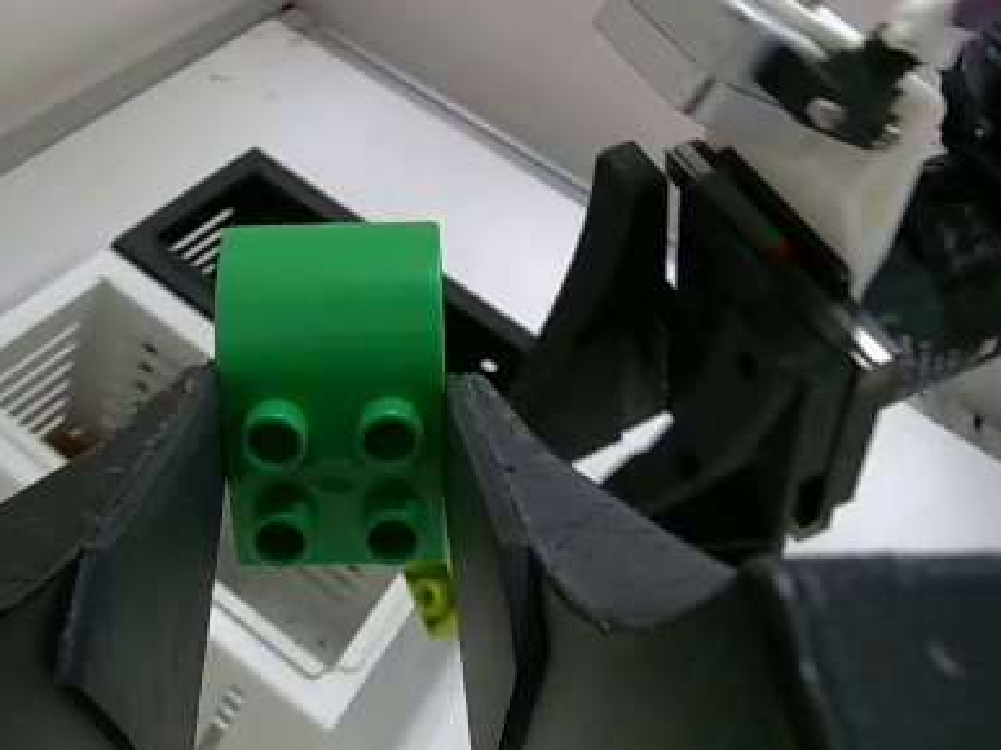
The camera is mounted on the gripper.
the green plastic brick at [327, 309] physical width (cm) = 3.0
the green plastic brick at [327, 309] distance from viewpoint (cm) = 13.8
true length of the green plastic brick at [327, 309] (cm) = 4.9
